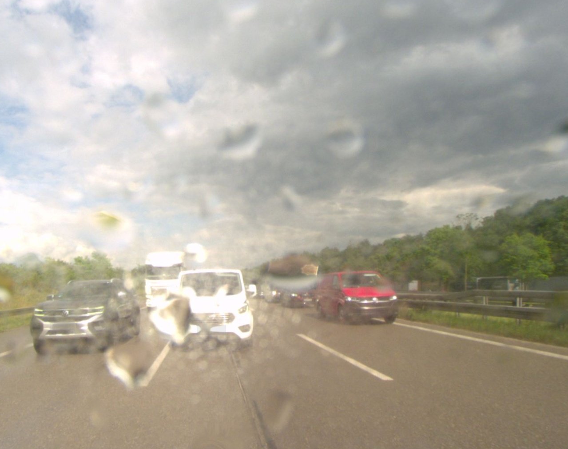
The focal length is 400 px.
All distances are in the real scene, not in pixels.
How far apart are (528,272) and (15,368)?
6007cm

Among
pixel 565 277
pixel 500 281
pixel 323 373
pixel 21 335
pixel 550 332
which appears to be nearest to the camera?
pixel 323 373

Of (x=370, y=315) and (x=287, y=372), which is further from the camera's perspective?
(x=370, y=315)

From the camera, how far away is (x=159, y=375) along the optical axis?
683 cm

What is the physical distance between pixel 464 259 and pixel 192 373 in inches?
2769

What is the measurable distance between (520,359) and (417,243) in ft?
257

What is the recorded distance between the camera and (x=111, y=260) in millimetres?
69037

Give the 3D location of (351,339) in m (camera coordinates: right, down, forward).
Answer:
(1.83, 3.31, 11.69)

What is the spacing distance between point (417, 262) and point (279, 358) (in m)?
78.8

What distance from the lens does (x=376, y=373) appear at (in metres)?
7.44

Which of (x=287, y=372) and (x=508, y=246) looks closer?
(x=287, y=372)

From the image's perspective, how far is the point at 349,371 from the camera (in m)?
7.49

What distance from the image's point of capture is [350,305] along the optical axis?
1443 centimetres

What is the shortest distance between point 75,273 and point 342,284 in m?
41.1

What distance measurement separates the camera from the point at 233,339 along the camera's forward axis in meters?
9.21

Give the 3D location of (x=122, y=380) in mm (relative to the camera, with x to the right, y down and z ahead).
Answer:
(-2884, 2737, 6476)

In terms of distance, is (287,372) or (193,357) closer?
(287,372)

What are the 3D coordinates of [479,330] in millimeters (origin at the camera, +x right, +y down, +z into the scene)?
(5274, 3015, 12079)

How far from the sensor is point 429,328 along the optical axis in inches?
552

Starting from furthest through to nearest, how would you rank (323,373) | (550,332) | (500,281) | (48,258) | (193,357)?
(500,281)
(48,258)
(550,332)
(193,357)
(323,373)

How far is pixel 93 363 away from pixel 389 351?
6751 mm

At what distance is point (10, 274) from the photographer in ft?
109

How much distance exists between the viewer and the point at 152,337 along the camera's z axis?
12097mm
